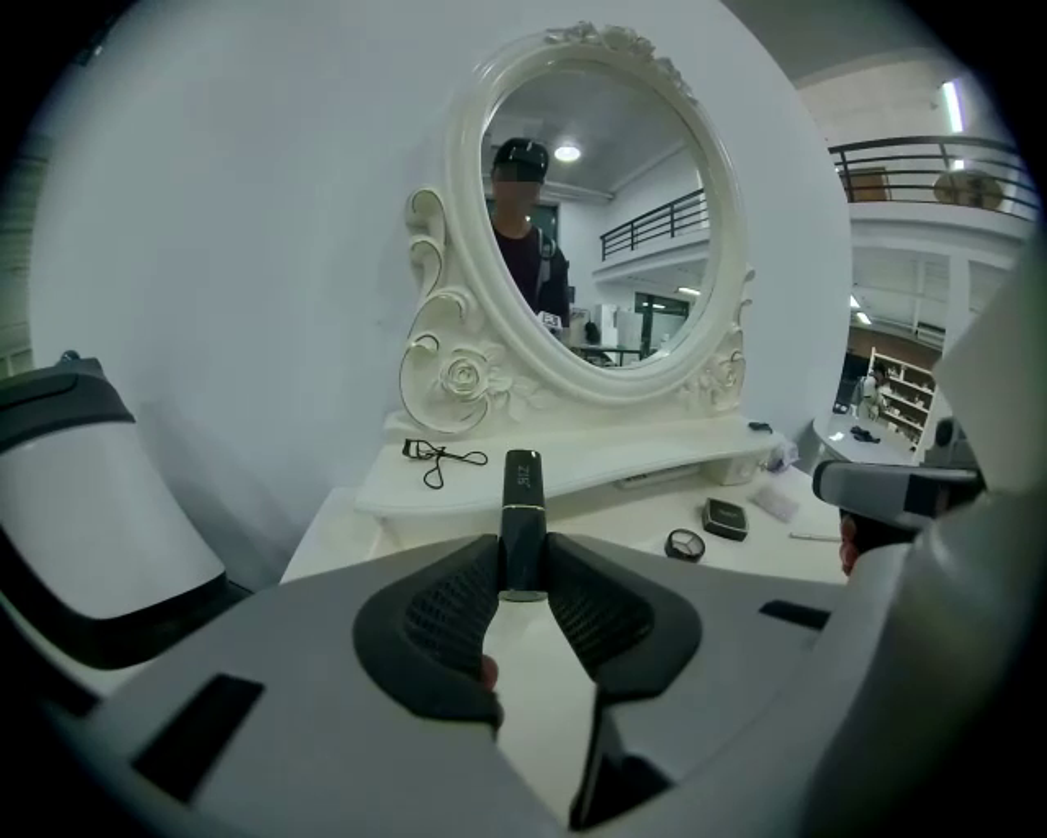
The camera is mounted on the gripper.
Looking at the picture, what's the actual width of the tube? No need to be exact.
2 cm
Depth reading at the tube? No need to be exact.
11 cm
I'm curious how long the tube is. No need to be exact.
7 cm
